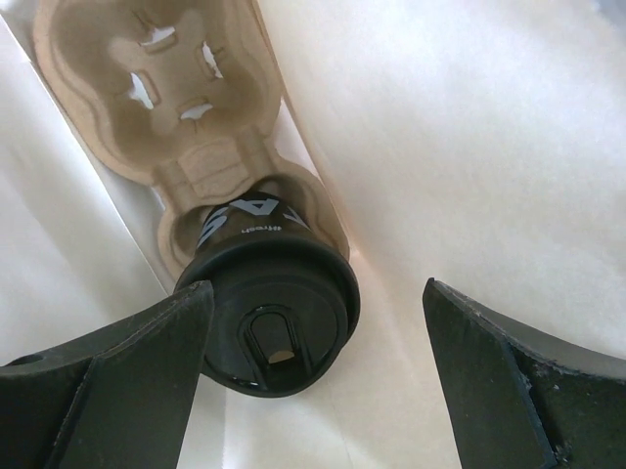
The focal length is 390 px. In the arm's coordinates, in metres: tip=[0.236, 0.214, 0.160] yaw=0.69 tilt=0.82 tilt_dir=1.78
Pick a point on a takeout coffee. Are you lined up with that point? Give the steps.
Takeout coffee: pixel (279, 313)
Where the gripper would land if lowered straight down: (292, 271)
Gap right in the image ~ -0.006 m
Gap up in the image ~ -0.018 m
Image right, in the arm's axes = (cos(yaw), sin(yaw)) = (cos(0.69), sin(0.69)) = (0.771, 0.637)
Image up, in the arm's axes = (-sin(yaw), cos(yaw)) = (-0.637, 0.771)
Move = gap right * image right + gap up * image up = -0.006 * (0.771, 0.637) + (-0.018) * (-0.637, 0.771) = (0.007, -0.018) m
Target = tip + move = (0.236, 0.214) + (0.007, -0.018) = (0.243, 0.196) m
Length of the move = sqrt(0.007**2 + (-0.018)**2) = 0.019 m
Lined up (within 0.02 m)? 0.019 < 0.02, so yes
